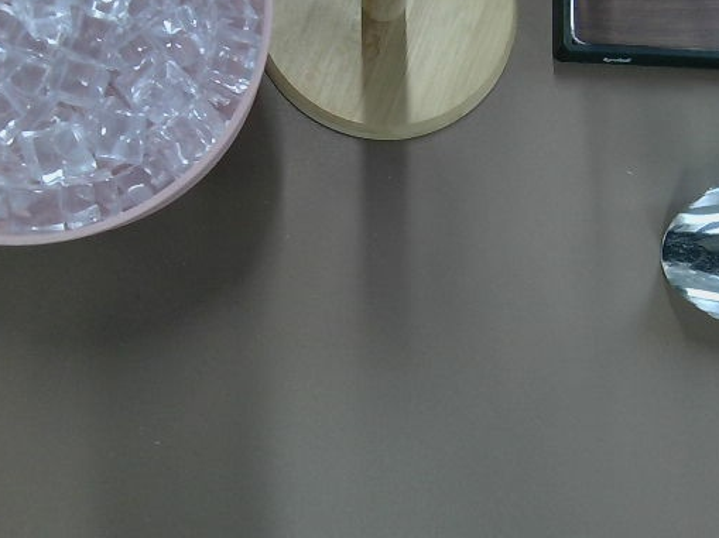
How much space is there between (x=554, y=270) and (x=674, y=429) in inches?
4.32

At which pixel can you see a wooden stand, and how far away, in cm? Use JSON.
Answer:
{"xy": [387, 19], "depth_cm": 35.2}

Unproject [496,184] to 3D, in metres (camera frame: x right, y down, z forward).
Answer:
(0.077, -0.048, 0.365)

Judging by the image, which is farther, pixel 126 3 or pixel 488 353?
pixel 488 353

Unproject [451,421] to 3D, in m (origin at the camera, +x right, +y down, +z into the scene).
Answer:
(0.050, 0.082, 0.357)

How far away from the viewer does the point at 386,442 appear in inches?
13.94

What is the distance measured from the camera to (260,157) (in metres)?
0.359

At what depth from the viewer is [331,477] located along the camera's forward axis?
13.84 inches

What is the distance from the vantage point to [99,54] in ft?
1.017

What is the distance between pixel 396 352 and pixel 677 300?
16.2 centimetres

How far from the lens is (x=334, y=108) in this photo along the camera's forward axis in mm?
352

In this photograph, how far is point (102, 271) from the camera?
0.351 meters

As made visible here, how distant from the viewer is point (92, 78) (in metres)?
0.311

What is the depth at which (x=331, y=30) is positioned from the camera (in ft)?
1.165

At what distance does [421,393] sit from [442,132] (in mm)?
145

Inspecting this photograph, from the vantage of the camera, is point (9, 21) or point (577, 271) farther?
point (577, 271)

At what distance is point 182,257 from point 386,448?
150 mm

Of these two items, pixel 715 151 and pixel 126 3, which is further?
pixel 715 151
